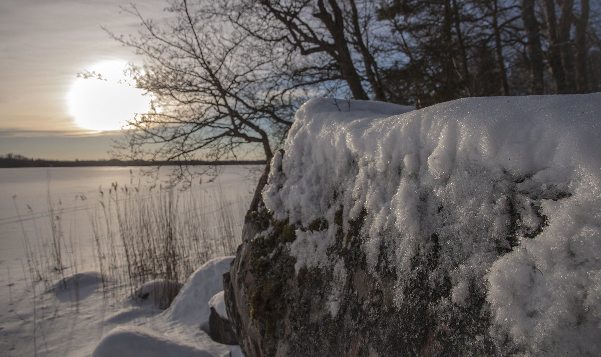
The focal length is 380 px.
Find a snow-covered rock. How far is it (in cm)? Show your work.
Pixel: (220, 321)
Edge pixels: (214, 294), (226, 344)
Size in pixels = sqrt((226 - 214)^2 + (344 - 294)^2) = 51 px
Real size: about 45.0 cm
Distance from the camera = focal length * real size / size in pixels = 380 * 45.0 / 51 = 335.3 cm
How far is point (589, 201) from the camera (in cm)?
122.6
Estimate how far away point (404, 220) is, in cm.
153.5
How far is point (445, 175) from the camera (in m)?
1.50
